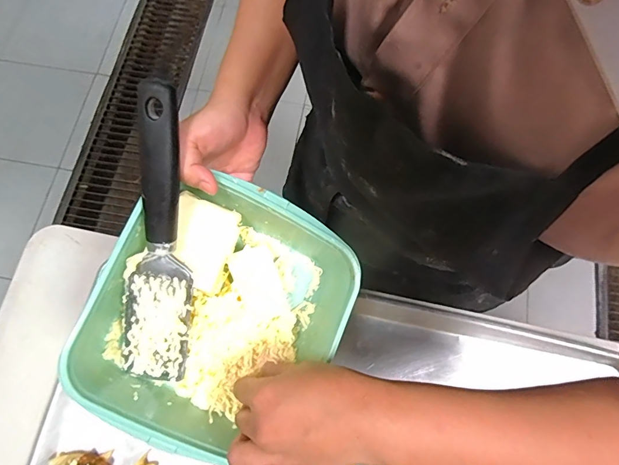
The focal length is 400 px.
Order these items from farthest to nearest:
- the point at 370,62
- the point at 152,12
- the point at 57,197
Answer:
the point at 152,12
the point at 57,197
the point at 370,62

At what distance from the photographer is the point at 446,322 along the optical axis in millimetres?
493

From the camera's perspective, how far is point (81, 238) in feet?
1.701

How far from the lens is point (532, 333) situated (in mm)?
478

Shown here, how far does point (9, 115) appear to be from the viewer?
1.541m

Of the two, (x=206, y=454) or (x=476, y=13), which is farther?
(x=206, y=454)

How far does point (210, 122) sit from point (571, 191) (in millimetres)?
240

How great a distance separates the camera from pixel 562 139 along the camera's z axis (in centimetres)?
16.5

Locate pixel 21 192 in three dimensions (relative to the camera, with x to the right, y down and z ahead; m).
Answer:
(-1.074, -0.149, 1.439)

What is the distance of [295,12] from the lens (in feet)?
0.896

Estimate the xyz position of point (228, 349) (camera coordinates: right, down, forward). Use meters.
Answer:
(-0.071, 0.102, 0.343)

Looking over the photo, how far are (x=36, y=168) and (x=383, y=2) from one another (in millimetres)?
1662

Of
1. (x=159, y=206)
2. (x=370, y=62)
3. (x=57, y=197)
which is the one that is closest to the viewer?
(x=370, y=62)

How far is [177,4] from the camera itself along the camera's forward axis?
5.906ft

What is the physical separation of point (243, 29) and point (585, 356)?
1.702 feet

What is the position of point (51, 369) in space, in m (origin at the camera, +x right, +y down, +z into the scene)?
(-0.321, 0.170, 0.483)

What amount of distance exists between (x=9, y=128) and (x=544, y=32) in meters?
1.912

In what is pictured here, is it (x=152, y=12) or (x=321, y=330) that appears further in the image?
(x=152, y=12)

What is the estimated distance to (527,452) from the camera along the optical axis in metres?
0.227

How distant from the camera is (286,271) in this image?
1.243 ft

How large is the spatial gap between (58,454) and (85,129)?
1318 mm

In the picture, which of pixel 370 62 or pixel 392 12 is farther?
pixel 370 62

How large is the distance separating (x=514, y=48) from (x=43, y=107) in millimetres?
1894
